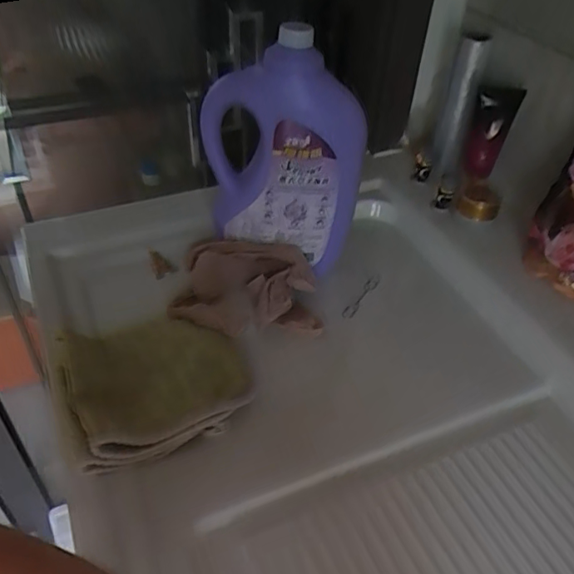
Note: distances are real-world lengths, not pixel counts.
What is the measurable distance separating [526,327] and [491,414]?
282mm

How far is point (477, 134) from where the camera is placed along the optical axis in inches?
29.69

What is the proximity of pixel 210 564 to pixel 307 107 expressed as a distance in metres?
0.422

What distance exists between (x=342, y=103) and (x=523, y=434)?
38.1cm

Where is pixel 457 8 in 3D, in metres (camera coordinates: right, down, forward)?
(0.247, -0.404, 0.793)

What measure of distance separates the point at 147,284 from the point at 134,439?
0.897 ft

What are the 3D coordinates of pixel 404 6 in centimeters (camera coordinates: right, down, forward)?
(16.0, -38.2, 74.3)

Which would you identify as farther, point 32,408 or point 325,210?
point 32,408

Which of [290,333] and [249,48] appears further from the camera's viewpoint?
[249,48]

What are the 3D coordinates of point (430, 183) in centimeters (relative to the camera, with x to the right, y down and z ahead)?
(21.3, -15.4, 81.1)

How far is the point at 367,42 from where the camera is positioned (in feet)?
2.487

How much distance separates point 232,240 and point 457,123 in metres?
0.383

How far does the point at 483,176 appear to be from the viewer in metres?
0.770

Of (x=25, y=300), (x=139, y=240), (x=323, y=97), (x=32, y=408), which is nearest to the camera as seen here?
(x=323, y=97)

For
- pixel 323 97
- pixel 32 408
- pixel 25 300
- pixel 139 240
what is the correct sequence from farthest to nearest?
pixel 25 300 → pixel 32 408 → pixel 139 240 → pixel 323 97

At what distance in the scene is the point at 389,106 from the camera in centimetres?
83.8

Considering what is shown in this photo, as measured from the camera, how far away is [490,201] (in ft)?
2.307

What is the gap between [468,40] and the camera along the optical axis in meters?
0.711

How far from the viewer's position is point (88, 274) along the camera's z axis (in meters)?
0.703

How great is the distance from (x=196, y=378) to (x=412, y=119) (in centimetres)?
55.5

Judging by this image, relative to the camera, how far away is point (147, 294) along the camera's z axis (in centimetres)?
70.7

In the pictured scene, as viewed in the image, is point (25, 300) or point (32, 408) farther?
point (25, 300)

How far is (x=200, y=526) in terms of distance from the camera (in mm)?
455
